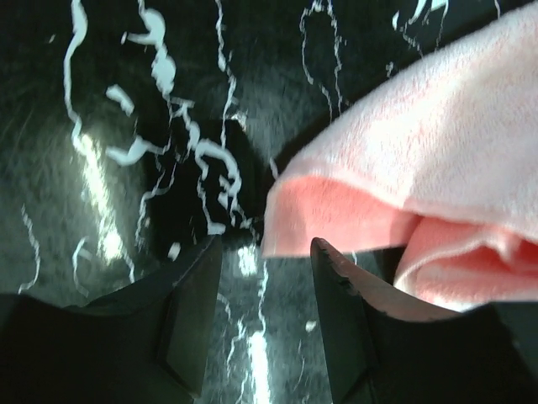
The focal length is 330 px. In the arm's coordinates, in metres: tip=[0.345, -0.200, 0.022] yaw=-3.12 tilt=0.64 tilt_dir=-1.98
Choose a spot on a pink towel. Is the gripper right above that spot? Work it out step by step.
Pink towel: pixel (426, 167)
Where the gripper would land: (260, 239)
Gap right in the image ≈ 0.075 m
Gap up in the image ≈ 0.034 m
Image right, in the arm's axes = (cos(yaw), sin(yaw)) = (cos(-3.12), sin(-3.12)) = (-1.000, -0.022)
Image up, in the arm's axes = (-sin(yaw), cos(yaw)) = (0.022, -1.000)
Move = gap right · image right + gap up · image up = 0.075 · (-1.000, -0.022) + 0.034 · (0.022, -1.000) = (-0.074, -0.036) m
Goal = tip + move = (0.345, -0.200) + (-0.074, -0.036) = (0.271, -0.236) m
Length of the move = √((-0.074)² + (-0.036)²) = 0.082 m
Lined up (within 0.02 m)? 0.082 ≥ 0.02, so no
